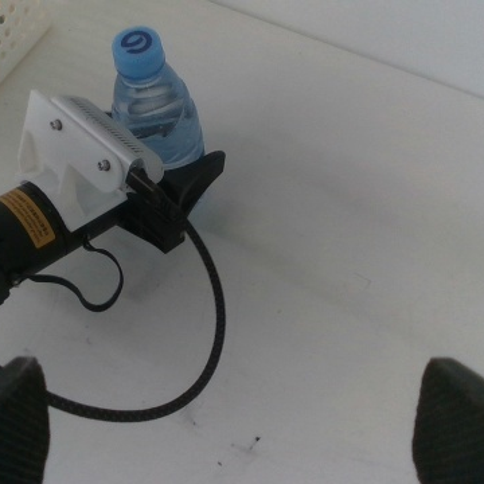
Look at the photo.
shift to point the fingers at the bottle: Left: 1.3 inches, up: 0.6 inches
